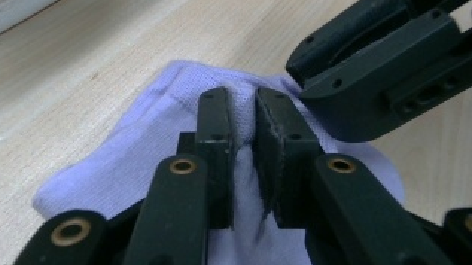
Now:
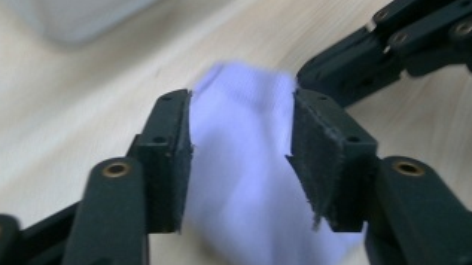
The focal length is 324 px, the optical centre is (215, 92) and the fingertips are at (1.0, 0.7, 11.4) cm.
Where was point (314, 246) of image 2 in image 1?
out of view
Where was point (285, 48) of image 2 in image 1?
[260, 35]
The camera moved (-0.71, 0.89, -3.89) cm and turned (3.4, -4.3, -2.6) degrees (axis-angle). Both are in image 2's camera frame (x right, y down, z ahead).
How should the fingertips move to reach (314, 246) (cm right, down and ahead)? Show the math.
Match in image 1: out of view, so can't triangulate
Depth ~ 11.0 cm
Right of the camera = (x - centre x) * depth / focal length = (314 - 215) * 11.0 / 324 = 3.4 cm
Down from the camera = (y - centre y) * depth / focal length = (246 - 92) * 11.0 / 324 = 5.2 cm
From the fingertips = (right, down, depth) - fingertips = (3.4, 5.2, 11.0) - (1.0, 0.7, 11.4) = (2.4, 4.5, -0.4) cm
Between the fingers? no
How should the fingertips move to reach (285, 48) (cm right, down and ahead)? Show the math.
Match in image 1: (260, 35)
Lens distortion: small
Without the rotation = (260, 35) rotated by (-3.4, 4.3, 2.6) degrees = (287, 57)
Shift in y = 57 - 48 = 9 px, too small to triangulate
Depth ~ 19.7 cm
Right of the camera = (x - centre x) * depth / focal length = (285 - 215) * 19.7 / 324 = 4.3 cm
Down from the camera = (y - centre y) * depth / focal length = (48 - 92) * 19.7 / 324 = -2.7 cm
From the fingertips = (right, down, depth) - fingertips = (4.3, -2.7, 19.7) - (1.0, 0.7, 11.4) = (3.3, -3.4, 8.3) cm
Between the fingers? no
